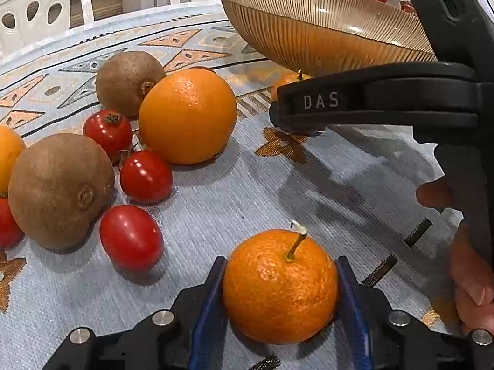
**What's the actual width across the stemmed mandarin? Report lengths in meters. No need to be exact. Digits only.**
0.04

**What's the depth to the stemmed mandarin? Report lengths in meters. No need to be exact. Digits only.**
0.09

